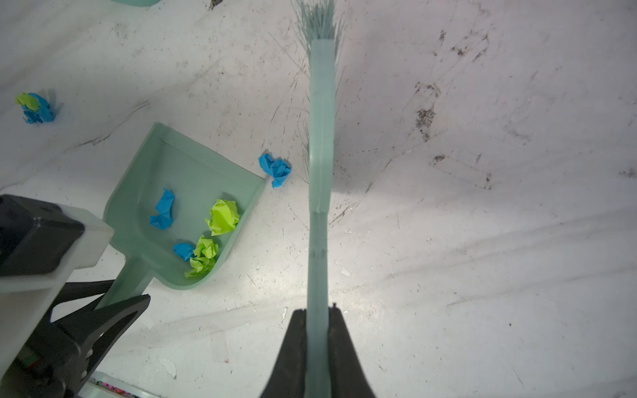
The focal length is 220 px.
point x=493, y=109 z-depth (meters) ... 0.191
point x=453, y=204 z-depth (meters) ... 0.198
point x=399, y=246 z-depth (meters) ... 0.208
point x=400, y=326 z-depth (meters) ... 0.209
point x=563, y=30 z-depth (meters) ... 0.180
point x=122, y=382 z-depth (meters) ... 0.276
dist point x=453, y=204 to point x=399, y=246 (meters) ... 0.058
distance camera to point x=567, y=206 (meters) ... 0.182
